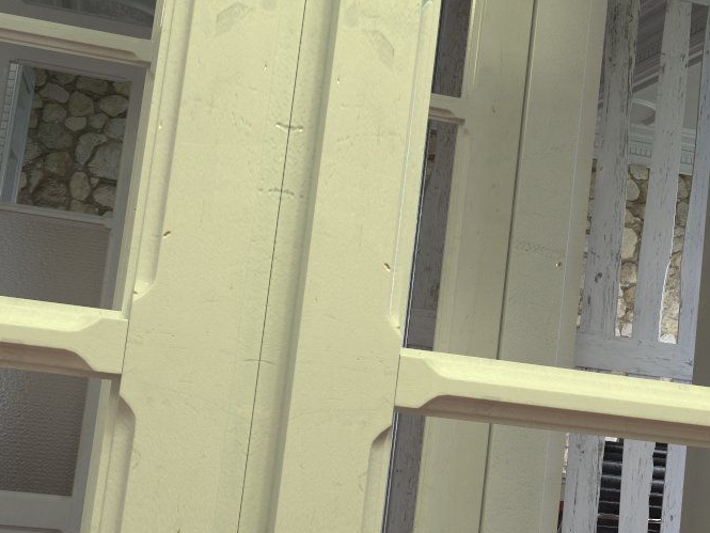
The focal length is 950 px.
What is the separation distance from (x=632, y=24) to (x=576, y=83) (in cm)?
197

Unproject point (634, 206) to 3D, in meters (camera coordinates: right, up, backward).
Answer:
(1.91, 0.41, -6.55)

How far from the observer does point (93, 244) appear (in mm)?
2849

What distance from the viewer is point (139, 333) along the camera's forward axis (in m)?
0.55

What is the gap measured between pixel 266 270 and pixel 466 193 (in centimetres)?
97

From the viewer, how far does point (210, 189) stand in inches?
22.2

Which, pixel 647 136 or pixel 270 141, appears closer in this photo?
pixel 270 141

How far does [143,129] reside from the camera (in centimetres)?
141

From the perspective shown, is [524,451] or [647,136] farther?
[647,136]

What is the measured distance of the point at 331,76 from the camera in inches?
23.2

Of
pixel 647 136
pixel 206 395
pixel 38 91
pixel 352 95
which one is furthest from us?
pixel 647 136

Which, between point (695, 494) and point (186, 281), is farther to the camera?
point (695, 494)

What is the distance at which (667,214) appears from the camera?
3.35 metres

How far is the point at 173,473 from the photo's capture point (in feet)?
1.79

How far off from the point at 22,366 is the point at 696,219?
3.16 m

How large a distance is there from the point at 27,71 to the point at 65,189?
1.24ft

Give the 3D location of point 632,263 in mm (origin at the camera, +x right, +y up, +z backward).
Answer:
(1890, 22, -6517)

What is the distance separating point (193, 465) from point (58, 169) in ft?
8.08

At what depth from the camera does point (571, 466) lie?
3189mm

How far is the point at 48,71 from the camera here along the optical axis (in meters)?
2.85

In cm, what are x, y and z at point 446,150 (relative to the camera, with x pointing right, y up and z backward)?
(30, 39, -316)

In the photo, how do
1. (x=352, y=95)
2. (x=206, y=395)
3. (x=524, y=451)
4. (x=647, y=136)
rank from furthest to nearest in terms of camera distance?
(x=647, y=136) > (x=524, y=451) > (x=352, y=95) > (x=206, y=395)

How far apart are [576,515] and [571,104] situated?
199 cm
